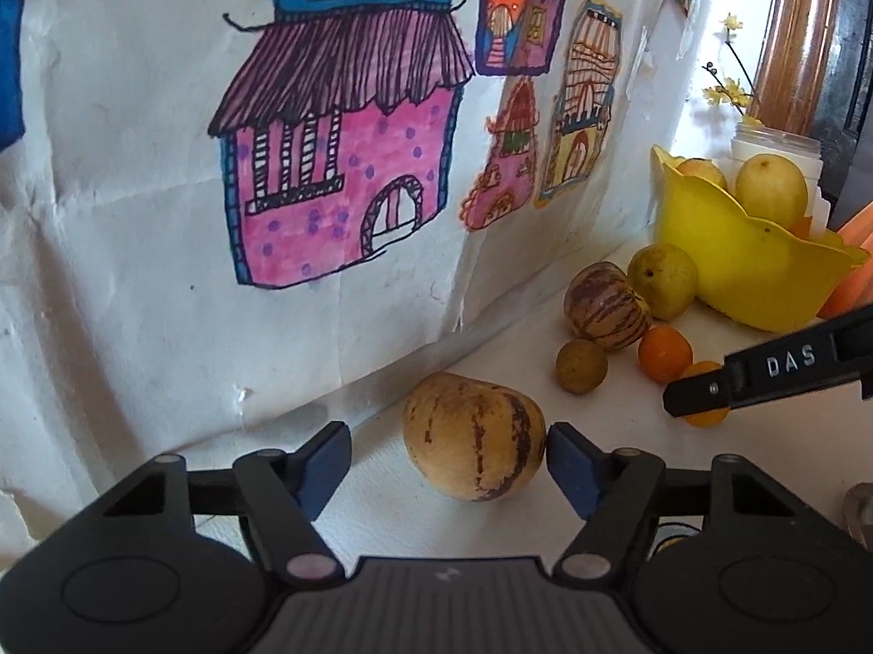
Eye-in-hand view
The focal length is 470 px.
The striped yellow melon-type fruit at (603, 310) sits 245 mm from the camera.
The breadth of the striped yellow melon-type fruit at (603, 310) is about 41 mm.
